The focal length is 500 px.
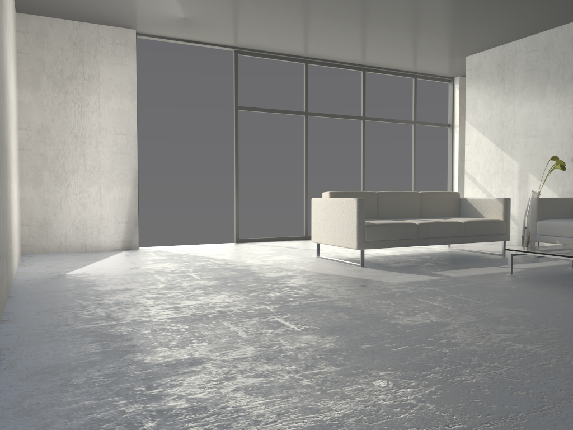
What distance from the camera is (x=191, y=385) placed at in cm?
161

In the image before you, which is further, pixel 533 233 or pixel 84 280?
pixel 533 233

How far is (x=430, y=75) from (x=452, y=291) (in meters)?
5.43

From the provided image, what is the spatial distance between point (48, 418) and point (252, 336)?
947 millimetres

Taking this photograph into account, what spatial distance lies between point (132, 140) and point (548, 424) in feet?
17.0

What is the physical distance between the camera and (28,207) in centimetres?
521

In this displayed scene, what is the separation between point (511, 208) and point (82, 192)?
508 centimetres

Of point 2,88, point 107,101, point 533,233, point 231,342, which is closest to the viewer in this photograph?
point 231,342

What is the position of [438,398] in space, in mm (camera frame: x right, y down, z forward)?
(461, 554, 1501)

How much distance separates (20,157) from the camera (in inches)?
203

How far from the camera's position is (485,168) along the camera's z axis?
6.49 m

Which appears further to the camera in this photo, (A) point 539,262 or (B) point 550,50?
(B) point 550,50

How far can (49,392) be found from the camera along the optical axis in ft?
5.08

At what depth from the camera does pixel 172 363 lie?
182 centimetres

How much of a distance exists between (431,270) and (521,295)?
3.41 ft

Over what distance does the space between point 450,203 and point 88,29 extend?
440 centimetres

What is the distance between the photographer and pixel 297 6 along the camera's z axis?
4.95m

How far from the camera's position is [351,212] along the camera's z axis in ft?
14.1

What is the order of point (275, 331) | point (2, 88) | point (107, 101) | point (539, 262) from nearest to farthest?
point (275, 331) → point (2, 88) → point (539, 262) → point (107, 101)

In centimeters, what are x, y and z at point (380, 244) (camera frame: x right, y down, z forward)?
(82, 26, 433)

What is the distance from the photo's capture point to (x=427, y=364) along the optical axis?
180 centimetres

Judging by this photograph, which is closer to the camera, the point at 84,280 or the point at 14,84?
the point at 84,280

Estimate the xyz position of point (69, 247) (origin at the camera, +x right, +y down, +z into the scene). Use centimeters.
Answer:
(-236, 35, 540)
